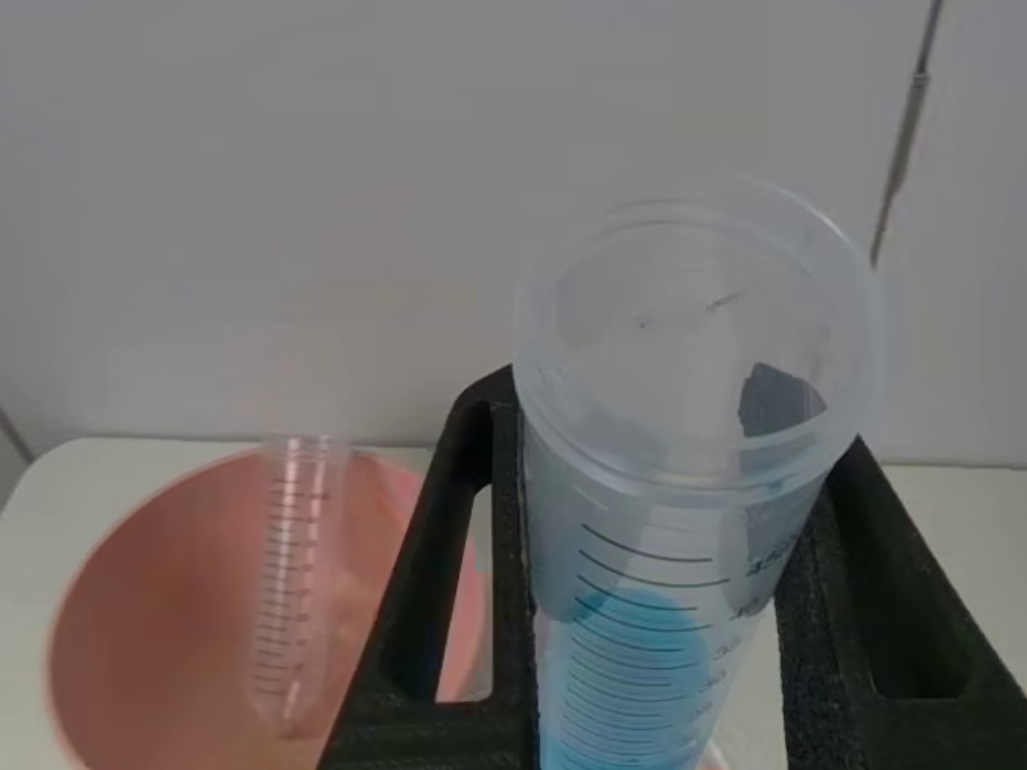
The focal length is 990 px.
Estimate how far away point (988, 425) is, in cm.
44.2
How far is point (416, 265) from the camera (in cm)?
39.5
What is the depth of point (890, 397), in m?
0.433
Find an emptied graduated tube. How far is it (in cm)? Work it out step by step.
Location: (291, 638)
Edges: (286, 735), (308, 435)
Span in pixels = sqrt((308 - 286)**2 + (735 - 435)**2) = 301 px
Physical span ~ 11.7 cm
Distance = focal length * physical span / span in pixels = 990 * 11.7 / 301 = 38.5 cm
